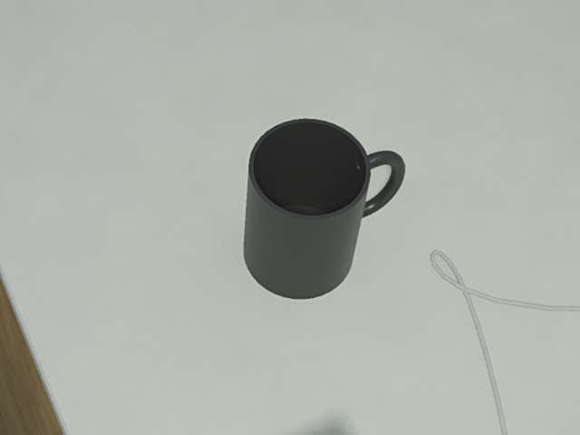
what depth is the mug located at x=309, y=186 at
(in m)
0.883 m
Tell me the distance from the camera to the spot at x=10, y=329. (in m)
1.561 m
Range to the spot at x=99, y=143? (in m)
0.927 m
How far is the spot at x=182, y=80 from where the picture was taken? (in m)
0.964 m
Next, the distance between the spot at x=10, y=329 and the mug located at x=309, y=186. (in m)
0.786 m
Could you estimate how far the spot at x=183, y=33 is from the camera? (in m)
0.989 m
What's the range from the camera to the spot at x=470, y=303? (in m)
0.871 m
